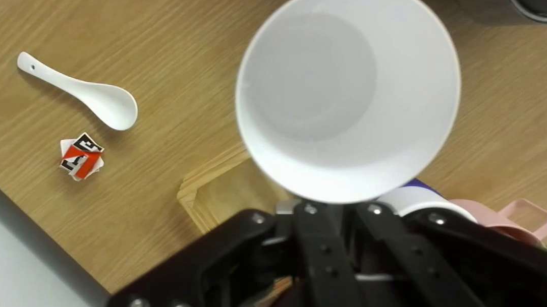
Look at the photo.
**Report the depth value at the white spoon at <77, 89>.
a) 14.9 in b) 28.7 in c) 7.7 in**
a) 14.9 in

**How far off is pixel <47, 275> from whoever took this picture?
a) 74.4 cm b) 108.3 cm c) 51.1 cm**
c) 51.1 cm

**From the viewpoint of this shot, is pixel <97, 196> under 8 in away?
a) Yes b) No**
b) No

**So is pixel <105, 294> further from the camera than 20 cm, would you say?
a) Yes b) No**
a) Yes

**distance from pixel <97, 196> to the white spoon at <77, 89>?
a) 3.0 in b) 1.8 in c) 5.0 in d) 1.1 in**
c) 5.0 in

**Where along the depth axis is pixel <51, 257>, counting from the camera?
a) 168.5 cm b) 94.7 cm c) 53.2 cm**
c) 53.2 cm

